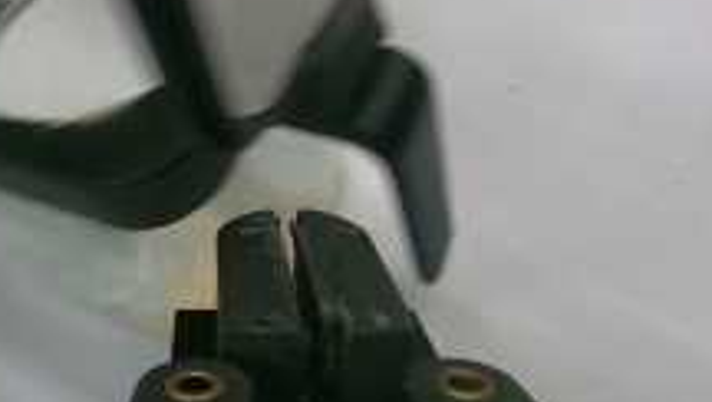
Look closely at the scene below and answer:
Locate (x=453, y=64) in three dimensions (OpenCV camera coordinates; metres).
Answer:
(0.027, -0.040, 0.219)

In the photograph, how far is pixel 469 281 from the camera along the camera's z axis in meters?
0.181

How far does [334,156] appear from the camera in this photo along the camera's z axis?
0.672 feet

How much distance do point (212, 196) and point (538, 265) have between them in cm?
9.7

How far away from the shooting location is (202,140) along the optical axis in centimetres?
9.8

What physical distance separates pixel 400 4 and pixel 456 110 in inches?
1.79

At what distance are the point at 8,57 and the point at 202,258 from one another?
0.380 ft

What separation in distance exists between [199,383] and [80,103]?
0.596 ft

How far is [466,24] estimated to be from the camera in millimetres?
226

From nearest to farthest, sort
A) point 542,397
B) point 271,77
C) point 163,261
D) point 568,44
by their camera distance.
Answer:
point 271,77 → point 542,397 → point 163,261 → point 568,44

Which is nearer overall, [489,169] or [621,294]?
[621,294]

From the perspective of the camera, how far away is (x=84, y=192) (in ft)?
0.346

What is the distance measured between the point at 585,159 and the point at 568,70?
1.19 inches

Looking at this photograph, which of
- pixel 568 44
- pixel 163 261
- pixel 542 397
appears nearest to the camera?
pixel 542 397

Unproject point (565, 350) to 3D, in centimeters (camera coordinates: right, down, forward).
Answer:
(4.6, 3.4, 17.1)

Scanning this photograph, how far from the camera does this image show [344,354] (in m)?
0.073

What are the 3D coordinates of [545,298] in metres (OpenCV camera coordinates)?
(0.044, 0.023, 0.178)

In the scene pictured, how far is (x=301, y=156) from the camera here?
0.206m

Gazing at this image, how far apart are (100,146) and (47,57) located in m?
0.152

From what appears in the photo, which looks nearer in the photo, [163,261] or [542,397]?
[542,397]

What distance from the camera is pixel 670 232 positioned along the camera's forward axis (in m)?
0.185

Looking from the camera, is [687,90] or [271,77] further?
[687,90]

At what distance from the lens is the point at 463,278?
18.2cm
